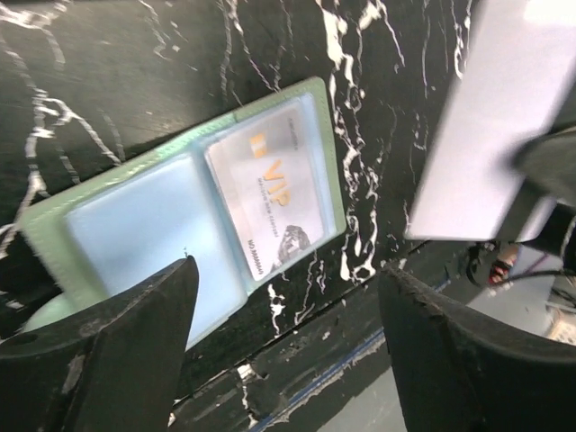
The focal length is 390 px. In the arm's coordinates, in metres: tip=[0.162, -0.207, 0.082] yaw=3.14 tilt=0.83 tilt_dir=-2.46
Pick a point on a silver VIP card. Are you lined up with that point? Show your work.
Silver VIP card: pixel (259, 157)
Spot straight below the gripper: (209, 221)
Offset right in the picture ~ 0.030 m
Offset up in the picture ~ 0.027 m
Picture right, in the arm's axes = (cos(yaw), sin(yaw)) = (cos(3.14), sin(3.14)) = (-1.000, 0.002)
Picture up, in the arm's axes = (-sin(yaw), cos(yaw)) = (-0.002, -1.000)
Move = offset right * picture right + offset up * picture up = 0.030 * (-1.000, 0.002) + 0.027 * (-0.002, -1.000) = (-0.030, -0.027) m
New position = tip + move = (0.162, -0.207) + (-0.030, -0.027) = (0.132, -0.234) m
Distance to move = sqrt((-0.030)**2 + (-0.027)**2) = 0.040 m
Lined up (within 0.02 m)? 0.040 >= 0.02, so no
